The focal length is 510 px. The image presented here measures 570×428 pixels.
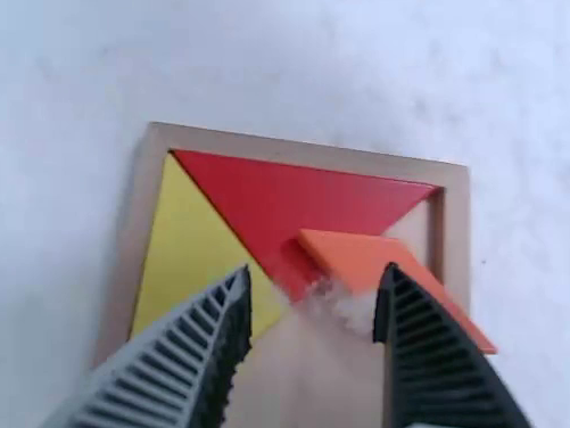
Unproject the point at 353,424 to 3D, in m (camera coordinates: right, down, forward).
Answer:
(0.022, 0.068, 0.170)

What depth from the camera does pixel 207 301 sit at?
0.112 meters

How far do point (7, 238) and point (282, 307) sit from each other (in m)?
0.096

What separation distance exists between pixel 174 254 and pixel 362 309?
0.068 m

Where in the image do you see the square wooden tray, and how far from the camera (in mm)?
(303, 148), 191 mm

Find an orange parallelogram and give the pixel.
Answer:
(363, 255)

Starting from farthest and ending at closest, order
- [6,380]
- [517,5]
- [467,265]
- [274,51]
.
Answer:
1. [517,5]
2. [274,51]
3. [467,265]
4. [6,380]

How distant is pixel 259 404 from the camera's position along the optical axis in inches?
6.60

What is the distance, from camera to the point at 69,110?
190 mm

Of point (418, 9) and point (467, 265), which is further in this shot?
point (418, 9)

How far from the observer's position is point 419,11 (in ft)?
0.734

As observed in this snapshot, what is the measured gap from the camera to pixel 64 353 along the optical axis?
0.166m

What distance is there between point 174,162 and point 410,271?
91mm

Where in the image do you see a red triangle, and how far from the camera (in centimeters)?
[291,199], 18.3 centimeters

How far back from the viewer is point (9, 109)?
0.187 metres

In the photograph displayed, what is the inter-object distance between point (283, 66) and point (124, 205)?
3.31 inches

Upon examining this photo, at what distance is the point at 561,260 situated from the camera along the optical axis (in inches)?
7.75

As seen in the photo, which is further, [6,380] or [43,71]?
[43,71]

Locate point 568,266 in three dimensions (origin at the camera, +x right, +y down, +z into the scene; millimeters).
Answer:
(107, 20, 196)

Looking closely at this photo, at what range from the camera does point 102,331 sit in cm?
16.6

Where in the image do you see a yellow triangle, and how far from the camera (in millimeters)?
(190, 250), 174 millimeters
